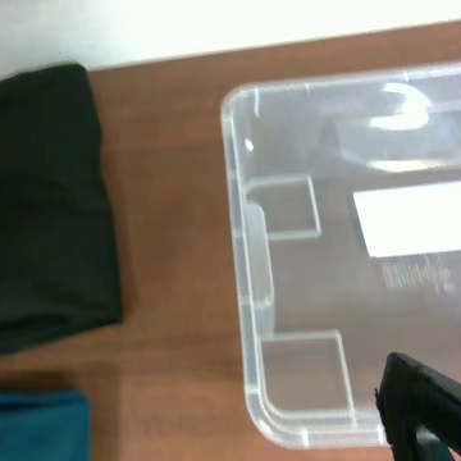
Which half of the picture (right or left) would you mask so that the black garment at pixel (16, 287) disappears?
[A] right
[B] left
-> B
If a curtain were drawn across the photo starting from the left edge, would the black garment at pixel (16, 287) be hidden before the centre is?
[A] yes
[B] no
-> A
